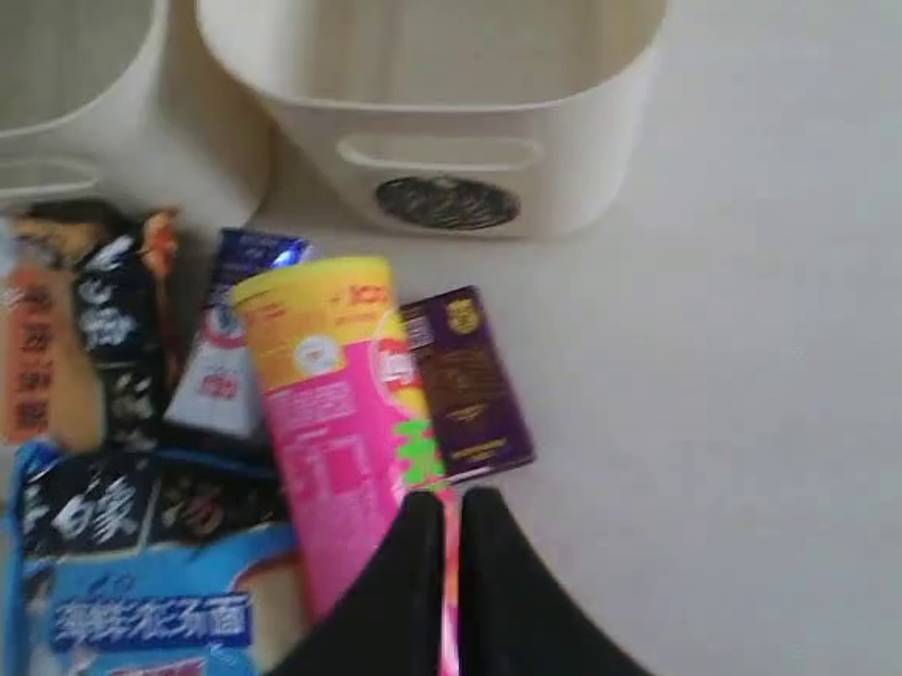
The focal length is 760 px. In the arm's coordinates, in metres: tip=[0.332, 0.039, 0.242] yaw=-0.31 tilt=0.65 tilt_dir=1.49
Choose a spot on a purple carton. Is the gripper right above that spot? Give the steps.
Purple carton: pixel (468, 380)
Going straight down, the gripper lands at: (531, 552)
Offset right in the image ~ -0.027 m
Offset up in the image ~ 0.077 m
Image right, in the arm's axes = (cos(yaw), sin(yaw)) = (cos(-0.31), sin(-0.31)) = (0.952, -0.305)
Image up, in the arm's axes = (-sin(yaw), cos(yaw)) = (0.305, 0.952)
Move = offset right * image right + offset up * image up = -0.027 * (0.952, -0.305) + 0.077 * (0.305, 0.952) = (-0.002, 0.082) m
Target = tip + move = (0.332, 0.039) + (-0.002, 0.082) = (0.330, 0.121) m
Length of the move = sqrt((-0.002)**2 + 0.082**2) = 0.082 m
Lined up (within 0.02 m)? 0.082 >= 0.02, so no
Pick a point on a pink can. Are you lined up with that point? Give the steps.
Pink can: pixel (337, 448)
Going straight down, the gripper lands at: (531, 552)
Offset right in the image ~ -0.071 m
Offset up in the image ~ 0.037 m
Image right, in the arm's axes = (cos(yaw), sin(yaw)) = (cos(-0.31), sin(-0.31)) = (0.952, -0.305)
Image up, in the arm's axes = (-sin(yaw), cos(yaw)) = (0.305, 0.952)
Move = offset right * image right + offset up * image up = -0.071 * (0.952, -0.305) + 0.037 * (0.305, 0.952) = (-0.056, 0.057) m
Target = tip + move = (0.332, 0.039) + (-0.056, 0.057) = (0.276, 0.096) m
Length of the move = sqrt((-0.056)**2 + 0.057**2) = 0.080 m
Lined up (within 0.02 m)? 0.080 >= 0.02, so no
